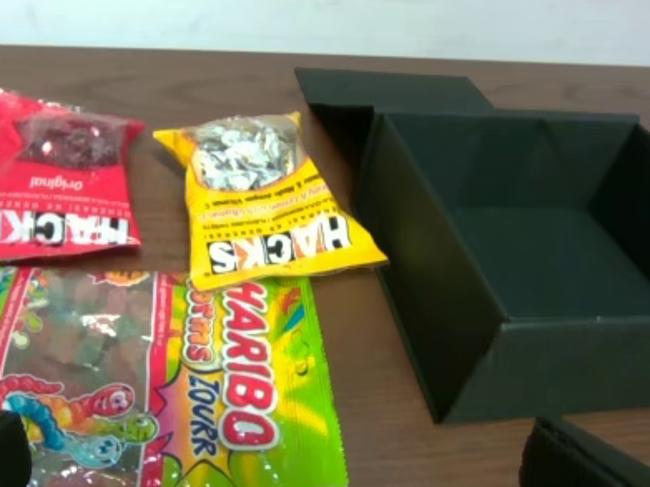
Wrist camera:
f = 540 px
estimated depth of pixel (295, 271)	30.4cm
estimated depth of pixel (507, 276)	37.3cm
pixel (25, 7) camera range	52.0cm
